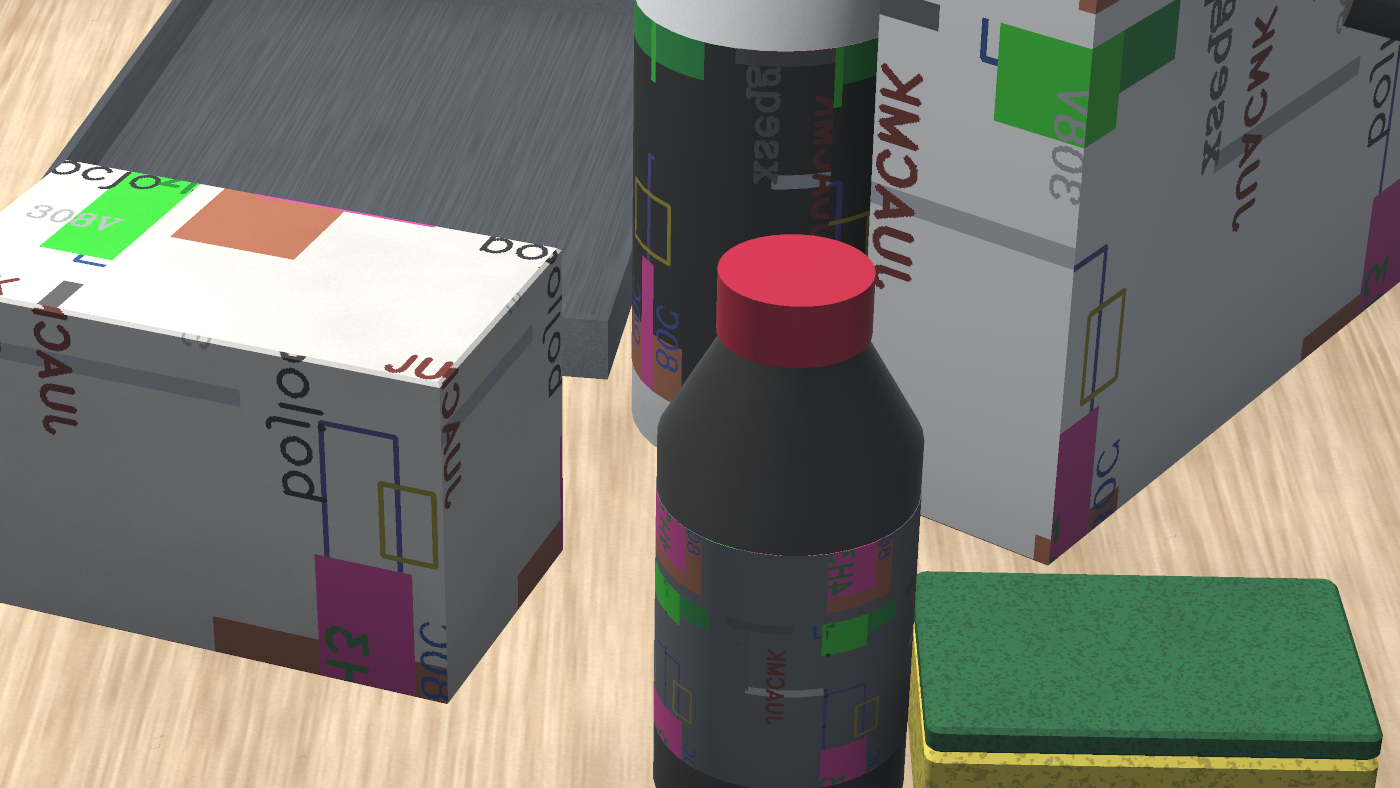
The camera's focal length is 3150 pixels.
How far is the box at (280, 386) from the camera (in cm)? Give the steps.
True size ≈ 10.1 cm
Edges: (232, 654), (313, 204)
Size in pixels = √((313 - 232)² + (654 - 204)²) = 457 px
Depth = focal length × true size / size in pixels = 3150 × 10.1 / 457 = 69.6 cm
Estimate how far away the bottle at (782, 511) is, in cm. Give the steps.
True size ≈ 5.1 cm
Edges: (656, 509), (919, 514)
Size in pixels = √((919 - 656)² + (514 - 509)²) = 263 px
Depth = focal length × true size / size in pixels = 3150 × 5.1 / 263 = 61.1 cm
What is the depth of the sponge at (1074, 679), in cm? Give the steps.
True size ≈ 9.1 cm
Edges: (910, 679), (1365, 679)
Size in pixels = 1365 - 910 = 455 px
Depth = focal length × true size / size in pixels = 3150 × 9.1 / 455 = 63.0 cm
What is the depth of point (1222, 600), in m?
0.653
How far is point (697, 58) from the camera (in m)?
0.710
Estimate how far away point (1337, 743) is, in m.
0.612
